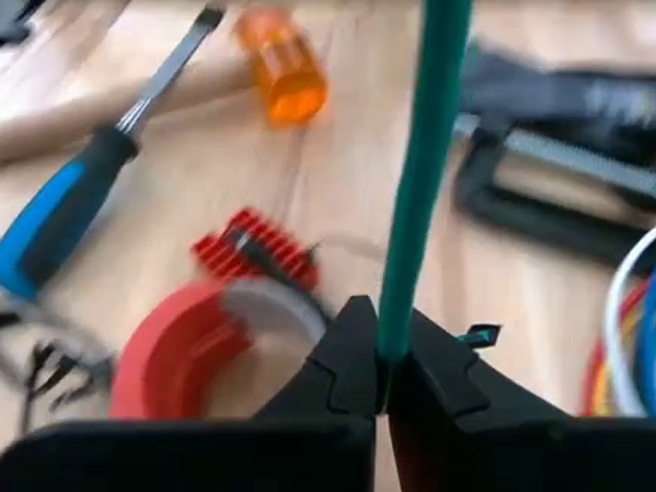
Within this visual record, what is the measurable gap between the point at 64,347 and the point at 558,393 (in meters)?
0.239

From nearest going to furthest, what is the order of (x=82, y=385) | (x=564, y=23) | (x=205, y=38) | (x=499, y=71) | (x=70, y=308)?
(x=82, y=385) → (x=70, y=308) → (x=499, y=71) → (x=205, y=38) → (x=564, y=23)

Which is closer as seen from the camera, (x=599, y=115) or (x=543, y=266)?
(x=543, y=266)

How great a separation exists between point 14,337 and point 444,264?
244 mm

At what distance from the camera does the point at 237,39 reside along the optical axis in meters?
0.389

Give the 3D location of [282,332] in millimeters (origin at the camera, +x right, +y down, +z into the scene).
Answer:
(-20, 39, 220)

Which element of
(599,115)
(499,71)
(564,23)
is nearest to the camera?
(599,115)

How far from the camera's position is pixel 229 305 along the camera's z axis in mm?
215

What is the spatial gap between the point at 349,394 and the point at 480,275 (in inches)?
9.17

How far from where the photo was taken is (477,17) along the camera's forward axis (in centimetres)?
46.1

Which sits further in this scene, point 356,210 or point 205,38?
point 205,38

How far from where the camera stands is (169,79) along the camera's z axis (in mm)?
348

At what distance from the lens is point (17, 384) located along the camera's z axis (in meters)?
0.247

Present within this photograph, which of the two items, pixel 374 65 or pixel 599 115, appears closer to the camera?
pixel 599 115

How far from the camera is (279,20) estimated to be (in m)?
0.382

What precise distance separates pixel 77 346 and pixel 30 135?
17.5 cm

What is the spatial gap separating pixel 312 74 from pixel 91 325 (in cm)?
22.2

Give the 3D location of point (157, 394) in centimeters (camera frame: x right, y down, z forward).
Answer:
(-6.8, 5.9, 19.3)

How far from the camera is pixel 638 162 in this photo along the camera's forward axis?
31.2 cm

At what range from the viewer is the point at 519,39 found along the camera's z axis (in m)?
0.434

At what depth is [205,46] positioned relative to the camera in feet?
1.281

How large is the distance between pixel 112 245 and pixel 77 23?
31.2cm

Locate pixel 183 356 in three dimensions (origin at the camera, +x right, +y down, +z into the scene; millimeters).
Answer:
(-63, 48, 211)
